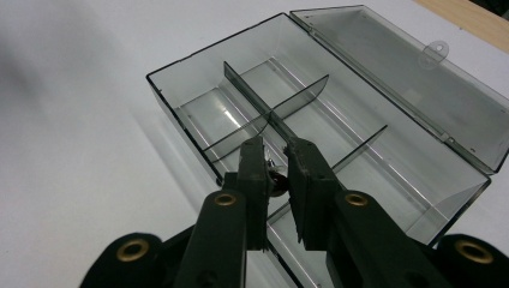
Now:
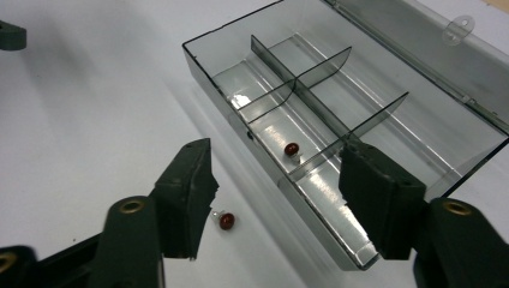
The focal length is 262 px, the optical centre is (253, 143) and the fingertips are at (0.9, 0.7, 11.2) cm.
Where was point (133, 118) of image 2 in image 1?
[94, 152]
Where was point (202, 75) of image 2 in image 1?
[167, 110]
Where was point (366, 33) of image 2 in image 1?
[344, 62]
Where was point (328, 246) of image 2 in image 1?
out of view
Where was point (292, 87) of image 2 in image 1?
[267, 118]
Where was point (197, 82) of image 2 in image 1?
[165, 113]
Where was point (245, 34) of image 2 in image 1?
[217, 60]
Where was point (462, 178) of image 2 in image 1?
[450, 220]
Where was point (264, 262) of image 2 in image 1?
out of view
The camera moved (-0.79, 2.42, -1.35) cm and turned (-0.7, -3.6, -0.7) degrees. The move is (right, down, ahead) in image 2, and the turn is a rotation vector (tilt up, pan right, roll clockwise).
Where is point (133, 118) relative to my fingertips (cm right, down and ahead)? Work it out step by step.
Same point in image 1: (94, 152)
Lens distortion: small
Corrected for the turn = (94, 152) rotated by (0.7, 3.6, 0.7) degrees = (116, 147)
Disparity in y = 147 − 118 = 29 px
Pixels from centre = 147 − 143 = 4 px
Depth = (focal length × move down − pixels from centre × move ahead) ÷ disparity = (262 × 2.42 − 4 × (-1.35)) ÷ 29 = (634.04 − (-5.4)) ÷ 29 = 639.44 ÷ 29 = 22.0 cm
Right of the camera = (x − centre x) × depth ÷ focal length = (133 − 253) × 22.0 ÷ 262 = -10.1 cm
Down from the camera = (y − centre y) × depth ÷ focal length = (118 − 143) × 22.0 ÷ 262 = -2.1 cm
From the fingertips = (right, down, depth) − fingertips = (-10.1, -2.1, 22.0) − (0.9, 0.7, 11.2) = (-11.0, -2.8, 10.8) cm
Would closing now pinch that exact spot? no
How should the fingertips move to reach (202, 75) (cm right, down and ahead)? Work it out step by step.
Same point in image 1: (167, 110)
Lens distortion: small
Corrected for the turn = (167, 110) rotated by (0.7, 3.6, 0.7) degrees = (185, 106)
Disparity in y = 106 − 75 = 31 px
Pixels from centre = 106 − 143 = -37 px
Depth = (focal length × move down − pixels from centre × move ahead) ÷ disparity = (262 × 2.42 − (-37) × (-1.35)) ÷ 31 = (634.04 − 49.95) ÷ 31 = 584.09 ÷ 31 = 18.8 cm
Right of the camera = (x − centre x) × depth ÷ focal length = (202 − 253) × 18.8 ÷ 262 = -3.7 cm
Down from the camera = (y − centre y) × depth ÷ focal length = (75 − 143) × 18.8 ÷ 262 = -4.9 cm
From the fingertips = (right, down, depth) − fingertips = (-3.7, -4.9, 18.8) − (0.9, 0.7, 11.2) = (-4.6, -5.6, 7.6) cm
Would closing now pinch that exact spot? no
